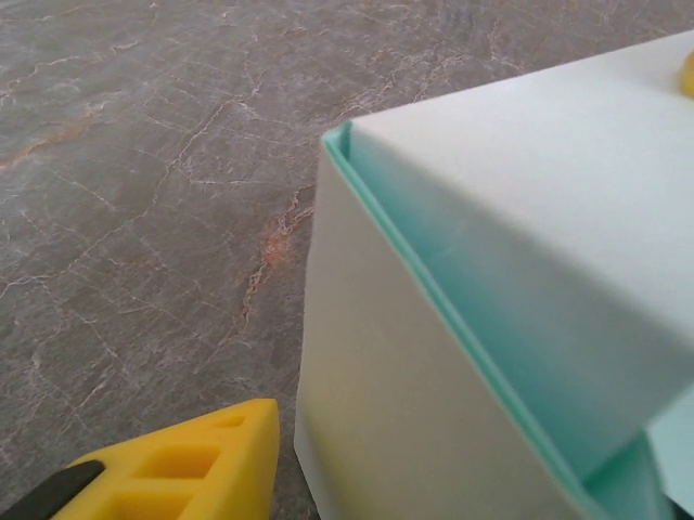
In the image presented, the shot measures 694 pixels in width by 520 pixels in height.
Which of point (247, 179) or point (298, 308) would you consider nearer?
point (298, 308)

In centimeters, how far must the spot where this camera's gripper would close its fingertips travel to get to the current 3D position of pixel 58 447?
7.8

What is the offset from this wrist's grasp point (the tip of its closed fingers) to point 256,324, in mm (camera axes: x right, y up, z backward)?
(-29, 14, -46)

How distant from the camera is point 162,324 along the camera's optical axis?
13.4cm

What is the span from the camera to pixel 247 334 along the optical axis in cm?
13.7

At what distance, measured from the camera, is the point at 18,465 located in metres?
0.107

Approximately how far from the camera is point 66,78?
19.0 centimetres

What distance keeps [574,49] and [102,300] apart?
0.336m

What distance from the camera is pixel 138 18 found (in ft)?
0.743

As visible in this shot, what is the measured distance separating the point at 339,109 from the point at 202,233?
100 mm

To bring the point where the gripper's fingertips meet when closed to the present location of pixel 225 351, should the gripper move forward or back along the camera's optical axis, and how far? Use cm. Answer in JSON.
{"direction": "forward", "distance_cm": 3.9}

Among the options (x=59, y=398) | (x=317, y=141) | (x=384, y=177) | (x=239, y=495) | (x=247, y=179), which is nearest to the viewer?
(x=384, y=177)

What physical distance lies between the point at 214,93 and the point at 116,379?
0.140 meters

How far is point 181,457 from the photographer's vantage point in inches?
2.82

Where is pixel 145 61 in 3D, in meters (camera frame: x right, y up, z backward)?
(-0.096, 0.098, -0.208)

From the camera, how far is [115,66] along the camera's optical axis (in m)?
0.201

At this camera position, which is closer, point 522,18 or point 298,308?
point 298,308

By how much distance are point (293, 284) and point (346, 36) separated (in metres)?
0.178

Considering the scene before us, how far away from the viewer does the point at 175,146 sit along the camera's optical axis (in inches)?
7.02

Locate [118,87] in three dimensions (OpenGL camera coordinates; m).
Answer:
(-0.102, 0.080, -0.193)

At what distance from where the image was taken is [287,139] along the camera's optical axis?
19.3 centimetres

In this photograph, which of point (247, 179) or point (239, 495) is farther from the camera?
point (247, 179)

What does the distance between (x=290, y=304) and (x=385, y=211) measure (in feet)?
0.355

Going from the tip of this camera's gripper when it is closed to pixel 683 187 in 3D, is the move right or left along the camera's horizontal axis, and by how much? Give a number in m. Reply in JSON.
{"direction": "right", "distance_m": 0.028}

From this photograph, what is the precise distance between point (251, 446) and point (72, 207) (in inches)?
4.98

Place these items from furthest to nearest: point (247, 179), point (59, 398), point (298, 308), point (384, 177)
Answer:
point (247, 179) → point (298, 308) → point (59, 398) → point (384, 177)

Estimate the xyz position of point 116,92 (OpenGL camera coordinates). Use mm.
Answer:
(-102, 76, -191)
